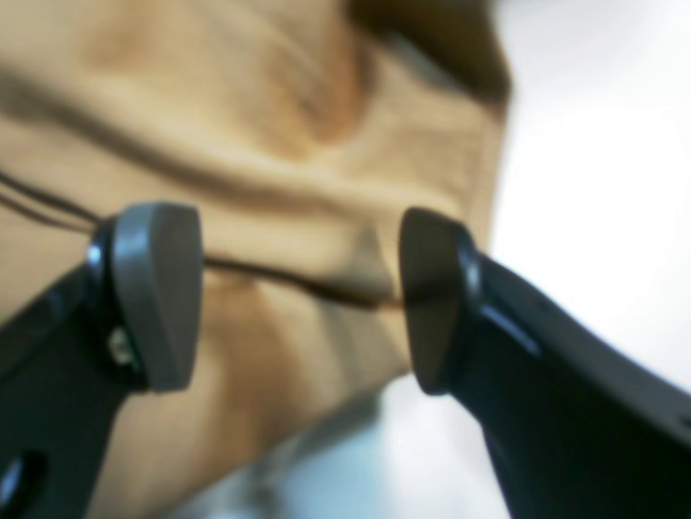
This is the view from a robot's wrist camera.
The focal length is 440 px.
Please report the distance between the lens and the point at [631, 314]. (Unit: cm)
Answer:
About 13.2 cm from the camera.
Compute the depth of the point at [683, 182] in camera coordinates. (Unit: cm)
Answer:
The camera is 13.5 cm from the point at [683, 182].
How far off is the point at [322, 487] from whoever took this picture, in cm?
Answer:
Close to 12.6 cm.
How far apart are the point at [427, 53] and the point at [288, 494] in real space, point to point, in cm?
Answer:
approx 13.7 cm
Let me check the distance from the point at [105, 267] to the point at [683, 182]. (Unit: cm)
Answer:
It comes to 15.1 cm.
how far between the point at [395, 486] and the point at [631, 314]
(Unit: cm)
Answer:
~8.2 cm
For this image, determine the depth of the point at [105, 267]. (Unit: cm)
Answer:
It's about 7.7 cm away.
